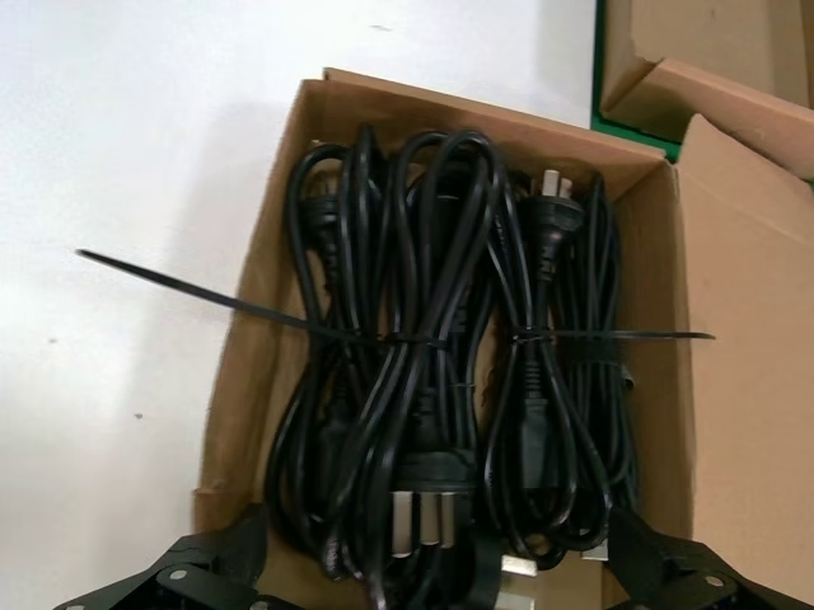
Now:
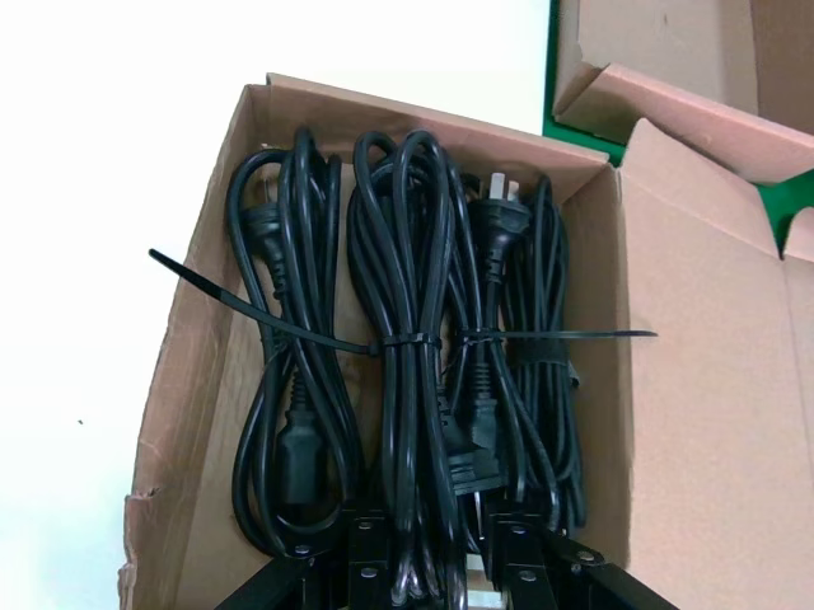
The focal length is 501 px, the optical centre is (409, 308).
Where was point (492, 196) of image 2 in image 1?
[545, 193]
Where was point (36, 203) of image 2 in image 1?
[93, 199]
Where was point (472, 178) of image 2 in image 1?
[522, 176]
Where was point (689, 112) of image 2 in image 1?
[746, 108]
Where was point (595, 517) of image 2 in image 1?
[654, 521]
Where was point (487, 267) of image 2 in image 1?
[539, 265]
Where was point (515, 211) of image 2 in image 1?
[569, 209]
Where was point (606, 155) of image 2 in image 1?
[662, 151]
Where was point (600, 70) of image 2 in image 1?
[654, 65]
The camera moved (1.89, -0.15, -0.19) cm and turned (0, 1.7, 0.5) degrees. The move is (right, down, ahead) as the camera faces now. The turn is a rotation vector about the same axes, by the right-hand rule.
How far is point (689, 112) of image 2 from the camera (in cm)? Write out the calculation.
In image 1: (746, 108)
Lens distortion: small
With the camera's turn undone = (746, 108) rotated by (0, -1.7, -0.5) degrees = (723, 109)
Shift in x = 723 - 689 = 34 px
Pixels from centre = 723 - 409 = 314 px
Depth = (focal length * move right - pixels from centre * move ahead) / shift = (501 * 1.89 - 314 * (-0.19)) / 34 = (946.89 - (-59.66)) / 34 = 1006.55 / 34 = 29.6 cm
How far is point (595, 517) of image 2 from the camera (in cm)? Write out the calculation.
In image 1: (654, 521)
Lens distortion: small
With the camera's turn undone = (654, 521) rotated by (0, -1.7, -0.5) degrees = (638, 516)
Shift in x = 638 - 595 = 43 px
Pixels from centre = 638 - 409 = 229 px
Depth = (focal length * move right - pixels from centre * move ahead) / shift = (501 * 1.89 - 229 * (-0.19)) / 43 = (946.89 - (-43.51)) / 43 = 990.4 / 43 = 23.0 cm
